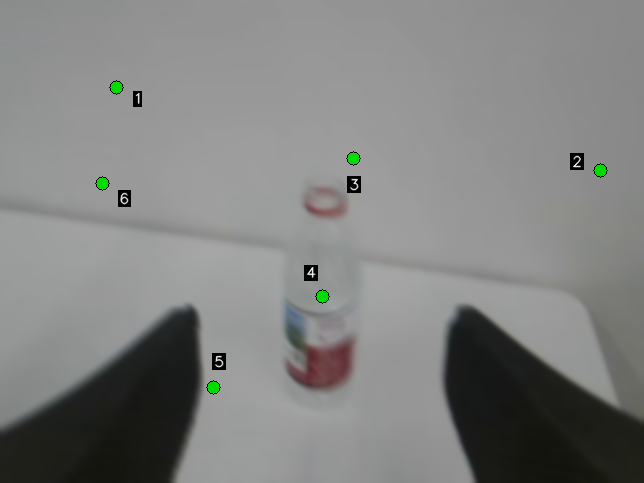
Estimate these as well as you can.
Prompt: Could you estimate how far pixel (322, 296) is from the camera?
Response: The z-distance from the camera to pixel (322, 296) is 37.8 centimeters.

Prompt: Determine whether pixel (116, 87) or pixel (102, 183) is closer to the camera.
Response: In the depth comparison of pixel (116, 87) and pixel (102, 183), the closer one is pixel (116, 87).

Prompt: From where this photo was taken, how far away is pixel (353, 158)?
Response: The range from the camera to pixel (353, 158) is 56.9 centimeters.

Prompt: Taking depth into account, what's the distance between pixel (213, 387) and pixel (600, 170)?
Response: The distance separating pixel (213, 387) and pixel (600, 170) is roughly 45.0 centimeters.

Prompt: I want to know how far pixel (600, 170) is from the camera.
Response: The picture puts pixel (600, 170) at a depth of 51.9 centimeters.

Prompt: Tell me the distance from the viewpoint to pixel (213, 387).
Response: Relative to the camera, pixel (213, 387) sits at a depth of 47.6 centimeters.

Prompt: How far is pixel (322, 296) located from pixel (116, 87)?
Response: The straight-line distance between pixel (322, 296) and pixel (116, 87) is 37.6 centimeters.

